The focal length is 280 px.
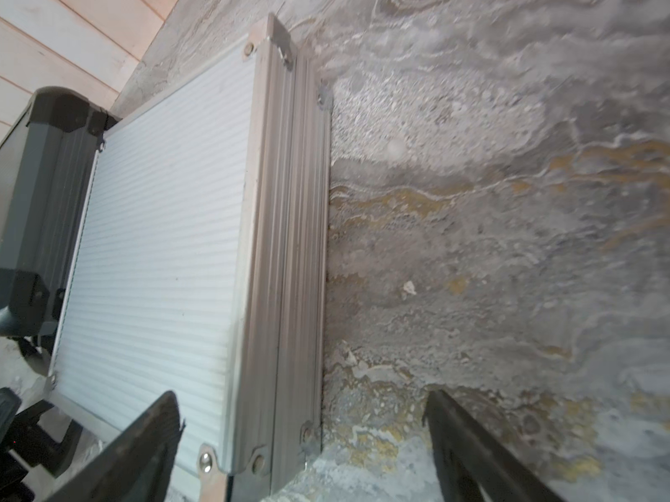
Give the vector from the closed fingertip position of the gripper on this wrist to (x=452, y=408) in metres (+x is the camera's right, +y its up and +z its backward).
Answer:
(0.043, 0.007, 0.009)

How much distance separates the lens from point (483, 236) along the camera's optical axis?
13.5 centimetres

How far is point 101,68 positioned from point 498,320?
0.586m

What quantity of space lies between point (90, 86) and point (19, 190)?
0.997 feet

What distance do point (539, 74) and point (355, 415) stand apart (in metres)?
0.174

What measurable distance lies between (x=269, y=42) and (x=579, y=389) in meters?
0.189

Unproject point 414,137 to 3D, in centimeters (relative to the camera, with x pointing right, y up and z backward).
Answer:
(4.3, 5.9, -16.0)

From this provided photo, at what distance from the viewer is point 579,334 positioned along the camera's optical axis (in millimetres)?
114

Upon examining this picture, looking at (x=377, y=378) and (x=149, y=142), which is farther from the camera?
(x=149, y=142)

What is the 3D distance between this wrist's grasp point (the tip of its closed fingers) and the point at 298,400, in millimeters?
44

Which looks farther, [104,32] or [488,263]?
[104,32]

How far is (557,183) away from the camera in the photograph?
0.126m

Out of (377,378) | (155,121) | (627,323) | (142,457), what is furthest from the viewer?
(155,121)

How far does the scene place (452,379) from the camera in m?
0.130

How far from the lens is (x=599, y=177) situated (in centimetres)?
12.0

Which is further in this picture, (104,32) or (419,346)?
(104,32)

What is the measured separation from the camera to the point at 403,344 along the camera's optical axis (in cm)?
14.2

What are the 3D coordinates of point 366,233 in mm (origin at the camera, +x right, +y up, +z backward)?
(17, 9, -163)

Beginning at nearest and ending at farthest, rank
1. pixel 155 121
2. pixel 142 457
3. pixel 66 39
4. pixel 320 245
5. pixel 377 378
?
pixel 142 457 < pixel 377 378 < pixel 320 245 < pixel 155 121 < pixel 66 39

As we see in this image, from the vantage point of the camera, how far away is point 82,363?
17.5 cm

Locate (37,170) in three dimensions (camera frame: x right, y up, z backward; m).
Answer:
(-0.257, 0.065, -0.217)

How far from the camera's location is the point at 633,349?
107 millimetres

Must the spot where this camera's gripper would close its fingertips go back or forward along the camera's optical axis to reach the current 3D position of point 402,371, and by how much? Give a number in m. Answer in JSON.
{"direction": "forward", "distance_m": 0.044}

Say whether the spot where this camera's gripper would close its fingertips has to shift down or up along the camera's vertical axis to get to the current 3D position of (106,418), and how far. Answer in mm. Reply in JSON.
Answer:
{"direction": "down", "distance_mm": 40}

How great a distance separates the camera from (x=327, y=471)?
14.8 centimetres

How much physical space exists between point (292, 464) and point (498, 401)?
0.092 meters

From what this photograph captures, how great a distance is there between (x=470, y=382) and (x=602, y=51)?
13.9 centimetres
